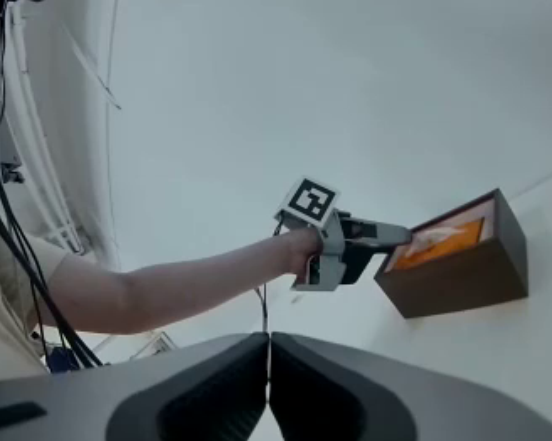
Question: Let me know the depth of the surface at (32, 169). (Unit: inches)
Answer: It's about 74.5 inches away.

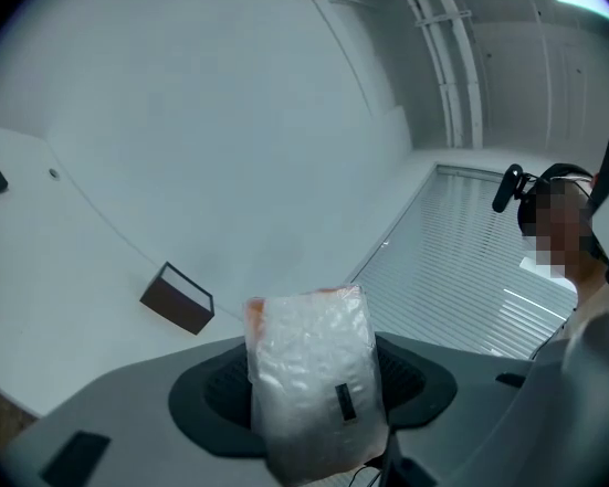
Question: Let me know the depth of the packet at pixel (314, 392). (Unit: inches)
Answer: It's about 2.9 inches away.

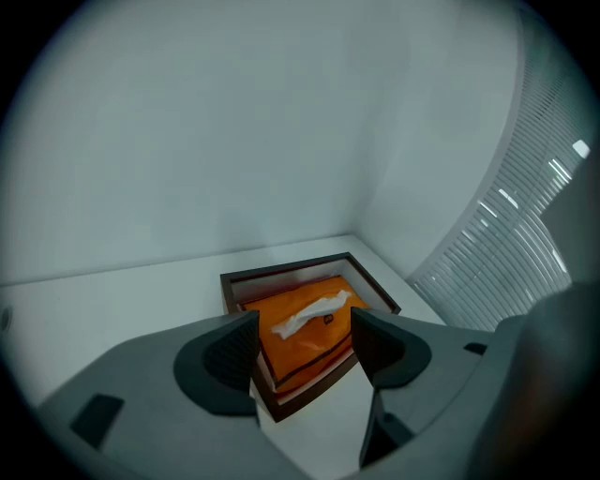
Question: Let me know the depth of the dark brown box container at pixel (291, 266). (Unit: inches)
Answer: It's about 7.7 inches away.

